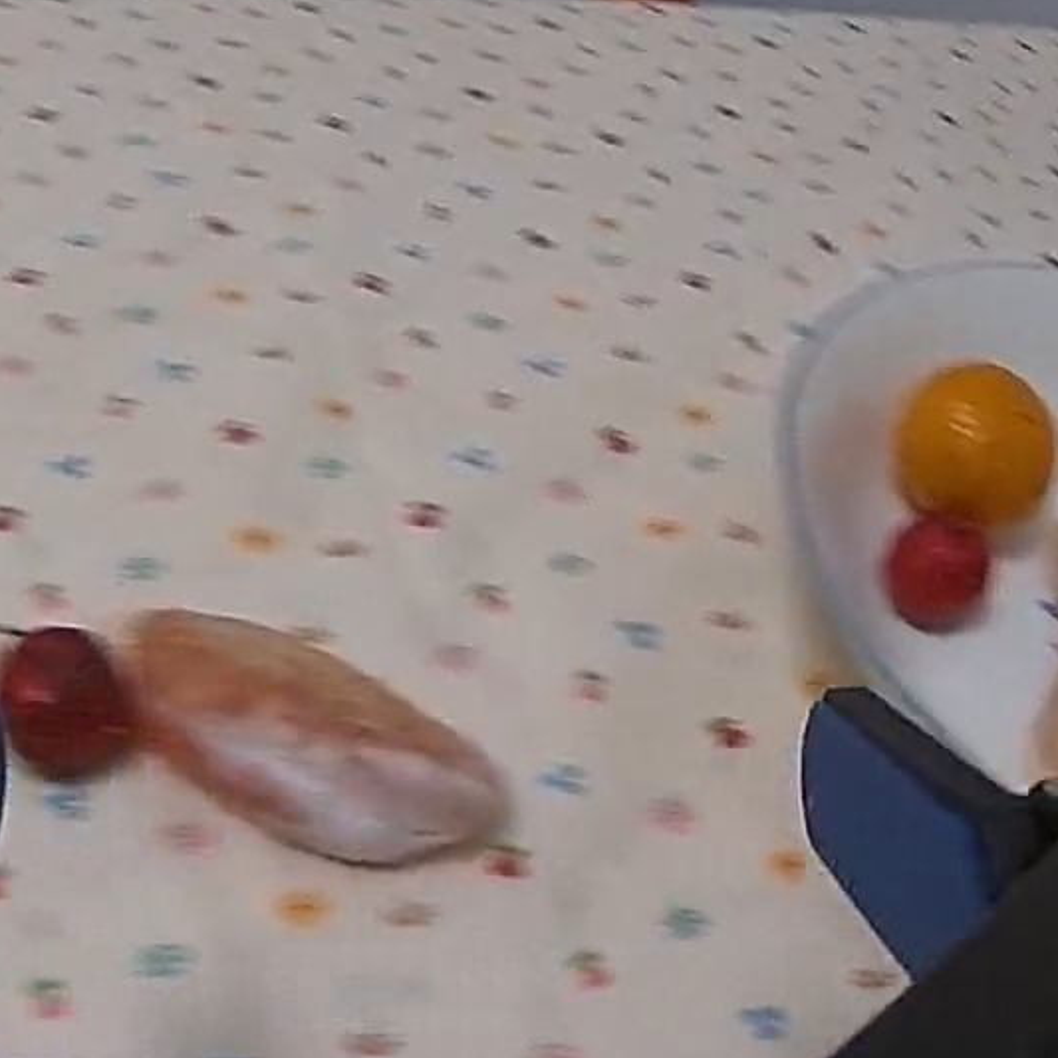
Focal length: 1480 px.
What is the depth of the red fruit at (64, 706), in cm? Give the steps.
True span ≈ 2.6 cm
Endpoints: (41, 630), (87, 776)
Apparent span = √((87 − 41)² + (776 − 630)²) = 153 px
Distance = focal length × true span ÷ apparent span = 1480 × 2.6 ÷ 153 = 25.2 cm
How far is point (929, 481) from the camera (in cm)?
30.9
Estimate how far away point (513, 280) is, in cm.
39.1
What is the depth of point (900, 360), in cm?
33.2
